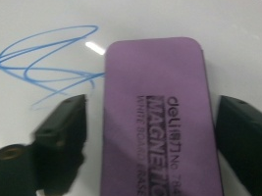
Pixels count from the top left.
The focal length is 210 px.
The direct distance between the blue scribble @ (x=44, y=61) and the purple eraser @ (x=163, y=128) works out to 10cm.
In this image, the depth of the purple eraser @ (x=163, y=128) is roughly 9cm.
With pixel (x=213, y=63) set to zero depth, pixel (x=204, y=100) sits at -4cm.
